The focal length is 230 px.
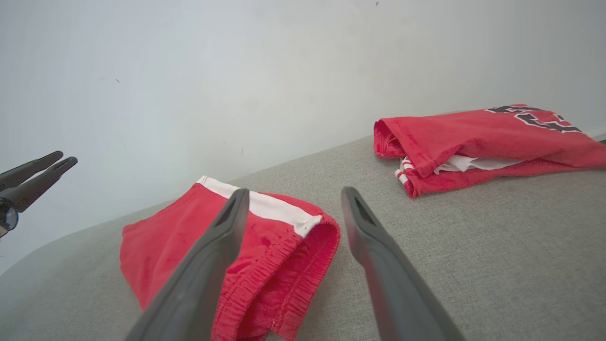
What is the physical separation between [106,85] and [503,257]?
74.7 centimetres

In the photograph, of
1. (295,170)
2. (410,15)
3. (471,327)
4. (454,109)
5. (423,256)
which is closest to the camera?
(471,327)

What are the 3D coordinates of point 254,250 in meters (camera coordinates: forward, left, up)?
(0.188, 0.039, -0.051)

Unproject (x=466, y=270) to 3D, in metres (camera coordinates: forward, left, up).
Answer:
(0.173, -0.124, -0.063)

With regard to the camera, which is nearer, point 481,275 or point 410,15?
point 481,275

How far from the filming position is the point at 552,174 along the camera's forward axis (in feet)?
0.73

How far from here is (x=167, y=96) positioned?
1.731 feet

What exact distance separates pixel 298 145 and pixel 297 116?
0.07 meters

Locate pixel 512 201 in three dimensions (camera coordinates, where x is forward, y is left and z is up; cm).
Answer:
(20.9, -19.4, -1.3)

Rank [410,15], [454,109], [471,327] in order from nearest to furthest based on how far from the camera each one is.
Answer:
[471,327], [410,15], [454,109]

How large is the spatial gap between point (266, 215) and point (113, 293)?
0.680 ft

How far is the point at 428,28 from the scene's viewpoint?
47.8cm

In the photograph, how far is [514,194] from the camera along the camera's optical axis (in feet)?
0.70

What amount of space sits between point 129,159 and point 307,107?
0.48m

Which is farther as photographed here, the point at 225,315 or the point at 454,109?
the point at 454,109

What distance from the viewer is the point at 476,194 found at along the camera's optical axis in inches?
8.92

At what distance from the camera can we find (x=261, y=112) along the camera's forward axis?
55.1 cm

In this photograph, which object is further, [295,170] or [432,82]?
[432,82]

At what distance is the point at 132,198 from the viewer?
2.133ft

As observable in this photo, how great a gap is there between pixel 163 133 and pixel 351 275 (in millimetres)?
572

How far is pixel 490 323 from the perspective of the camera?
14.3cm

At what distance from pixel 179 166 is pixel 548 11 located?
0.93 metres

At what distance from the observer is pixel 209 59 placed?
49.5cm
